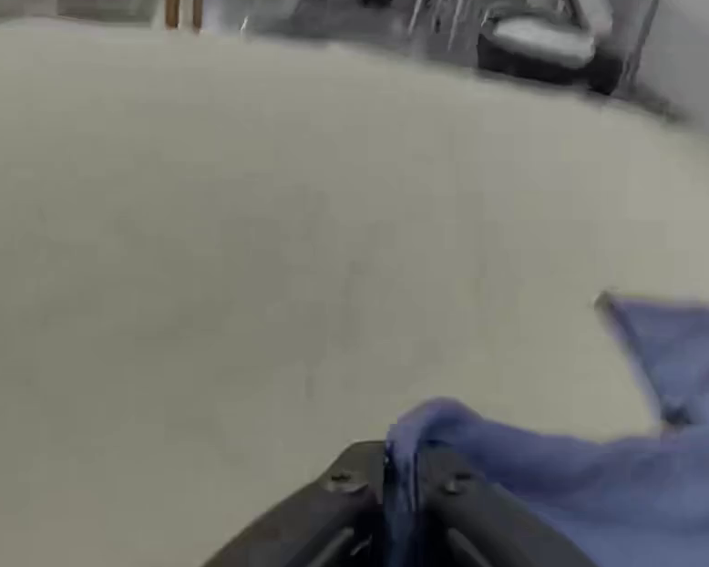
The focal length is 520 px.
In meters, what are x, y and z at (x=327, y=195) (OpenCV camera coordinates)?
(-0.022, -0.071, 0.415)

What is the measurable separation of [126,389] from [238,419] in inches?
2.33

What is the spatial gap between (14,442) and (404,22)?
344.9 cm

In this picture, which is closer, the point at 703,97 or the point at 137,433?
the point at 137,433

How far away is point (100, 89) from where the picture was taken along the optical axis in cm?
51.3

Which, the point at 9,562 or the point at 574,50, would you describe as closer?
the point at 9,562

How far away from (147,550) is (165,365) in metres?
0.10

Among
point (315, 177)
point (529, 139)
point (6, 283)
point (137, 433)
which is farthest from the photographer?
point (529, 139)

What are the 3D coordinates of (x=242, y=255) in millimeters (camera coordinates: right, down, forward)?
(-74, -18, 339)

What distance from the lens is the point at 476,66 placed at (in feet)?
8.23

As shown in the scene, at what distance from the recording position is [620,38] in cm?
292.3

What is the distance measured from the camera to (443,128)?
57.6 centimetres

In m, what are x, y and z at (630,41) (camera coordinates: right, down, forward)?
(1.811, -1.568, 2.825)

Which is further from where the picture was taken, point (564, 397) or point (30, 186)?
point (30, 186)

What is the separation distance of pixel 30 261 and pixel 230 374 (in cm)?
15.9

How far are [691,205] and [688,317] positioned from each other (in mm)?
280

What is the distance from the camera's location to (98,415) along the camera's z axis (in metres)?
0.23

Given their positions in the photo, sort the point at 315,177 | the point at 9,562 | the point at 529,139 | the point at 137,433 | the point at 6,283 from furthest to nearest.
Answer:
the point at 529,139
the point at 315,177
the point at 6,283
the point at 137,433
the point at 9,562

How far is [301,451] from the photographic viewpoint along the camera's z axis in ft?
0.78

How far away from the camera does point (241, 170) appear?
426 millimetres

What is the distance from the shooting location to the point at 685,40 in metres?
2.37

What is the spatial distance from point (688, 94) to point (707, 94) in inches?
5.71

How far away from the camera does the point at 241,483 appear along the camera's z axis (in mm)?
220
